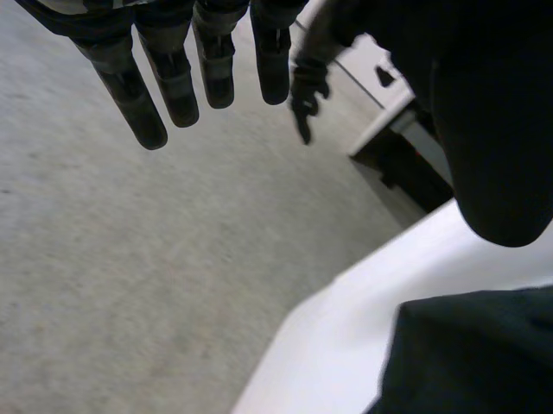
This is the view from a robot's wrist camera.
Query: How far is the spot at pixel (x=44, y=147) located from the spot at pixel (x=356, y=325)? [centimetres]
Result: 72.6 centimeters
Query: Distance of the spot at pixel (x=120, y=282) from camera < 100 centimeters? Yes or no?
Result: Yes
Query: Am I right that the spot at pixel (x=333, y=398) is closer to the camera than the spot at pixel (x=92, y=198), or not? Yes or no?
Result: Yes
